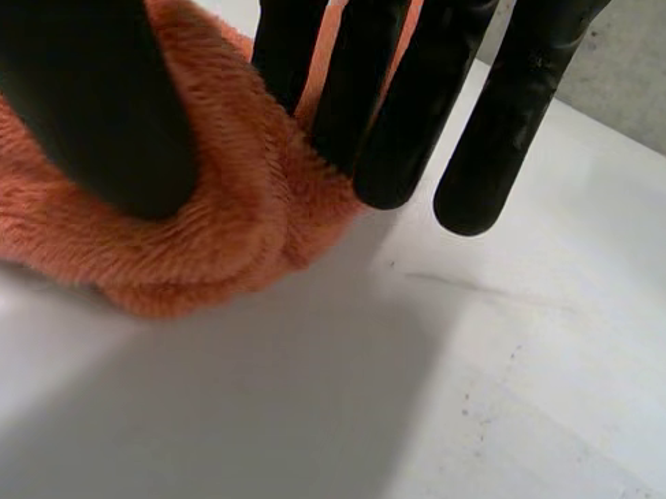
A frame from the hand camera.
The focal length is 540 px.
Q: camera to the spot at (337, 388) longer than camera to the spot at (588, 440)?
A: No.
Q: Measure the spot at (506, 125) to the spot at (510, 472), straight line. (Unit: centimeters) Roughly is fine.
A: 9 cm.
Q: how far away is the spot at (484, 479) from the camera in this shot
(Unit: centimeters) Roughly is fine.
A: 14 cm.
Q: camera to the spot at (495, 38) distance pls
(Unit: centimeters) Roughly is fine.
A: 63 cm.
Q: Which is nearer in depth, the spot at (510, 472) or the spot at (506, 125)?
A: The spot at (506, 125).
